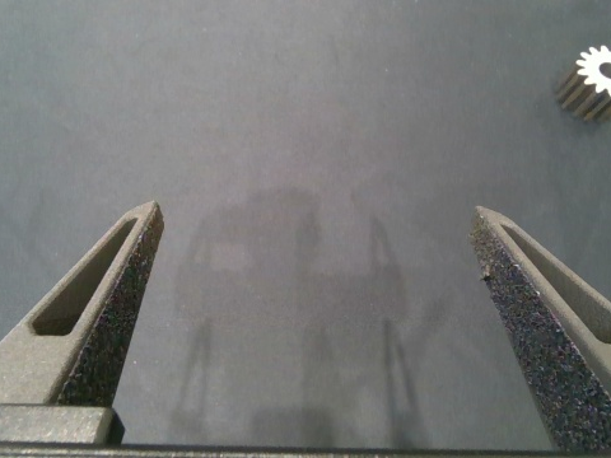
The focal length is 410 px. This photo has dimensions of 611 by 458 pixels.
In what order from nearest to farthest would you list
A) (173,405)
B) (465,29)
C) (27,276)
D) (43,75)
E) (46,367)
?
(46,367)
(173,405)
(27,276)
(43,75)
(465,29)

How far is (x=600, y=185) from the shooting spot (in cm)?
27.3

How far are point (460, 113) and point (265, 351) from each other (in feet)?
0.673

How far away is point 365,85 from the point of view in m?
0.296

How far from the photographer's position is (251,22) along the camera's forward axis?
314mm

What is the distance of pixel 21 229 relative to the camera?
24.1 cm

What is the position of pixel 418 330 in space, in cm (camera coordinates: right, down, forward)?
(6.2, 5.6, 23.3)

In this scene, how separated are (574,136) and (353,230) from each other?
0.168 m

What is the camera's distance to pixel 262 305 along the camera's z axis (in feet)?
0.765

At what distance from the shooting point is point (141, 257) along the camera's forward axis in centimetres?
10.6

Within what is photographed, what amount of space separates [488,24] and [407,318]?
0.240 m

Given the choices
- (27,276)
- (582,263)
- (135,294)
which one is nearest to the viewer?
(135,294)

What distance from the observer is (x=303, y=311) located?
23.3cm

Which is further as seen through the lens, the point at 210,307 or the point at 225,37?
the point at 225,37

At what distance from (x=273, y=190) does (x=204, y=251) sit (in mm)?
58

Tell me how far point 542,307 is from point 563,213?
0.206 meters

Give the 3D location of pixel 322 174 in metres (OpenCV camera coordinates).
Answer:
(0.011, -0.035, 0.267)

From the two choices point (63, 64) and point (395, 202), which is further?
point (63, 64)

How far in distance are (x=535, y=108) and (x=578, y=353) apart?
0.858 ft

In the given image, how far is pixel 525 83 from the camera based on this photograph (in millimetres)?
303

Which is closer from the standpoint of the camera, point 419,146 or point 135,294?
point 135,294

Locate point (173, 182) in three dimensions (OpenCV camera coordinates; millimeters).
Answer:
(-84, -30, 259)

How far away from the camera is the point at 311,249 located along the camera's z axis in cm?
24.7
